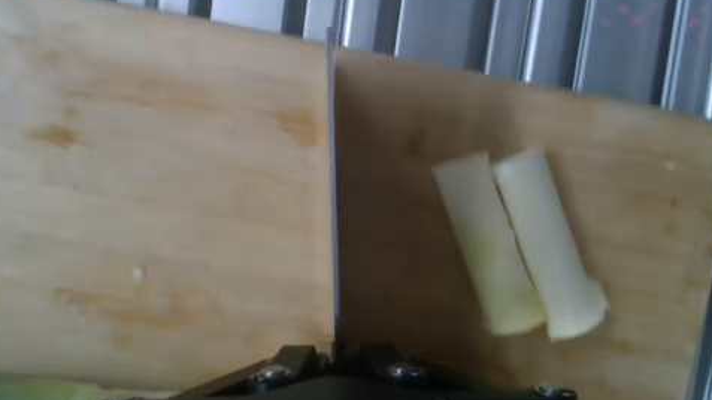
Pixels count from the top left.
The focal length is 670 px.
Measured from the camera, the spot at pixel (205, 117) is 11.0 inches away.
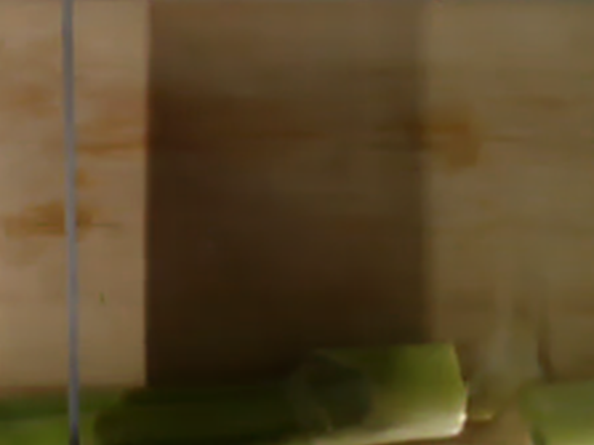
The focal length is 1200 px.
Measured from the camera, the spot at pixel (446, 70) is 11.8 inches away.
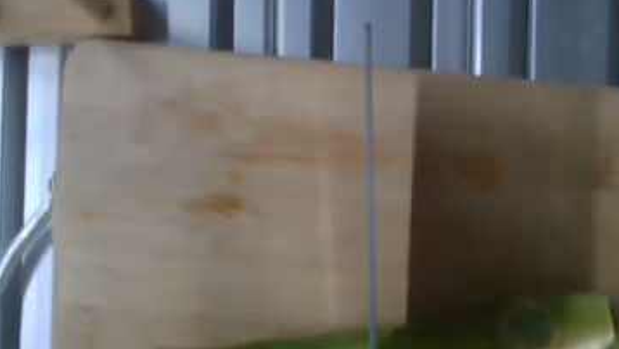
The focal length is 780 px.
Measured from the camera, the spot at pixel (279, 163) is 11.3 inches away.
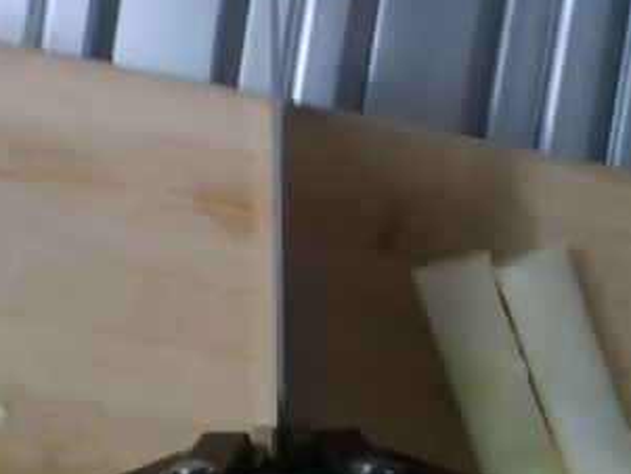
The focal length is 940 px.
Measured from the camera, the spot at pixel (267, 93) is 11.2 inches away.
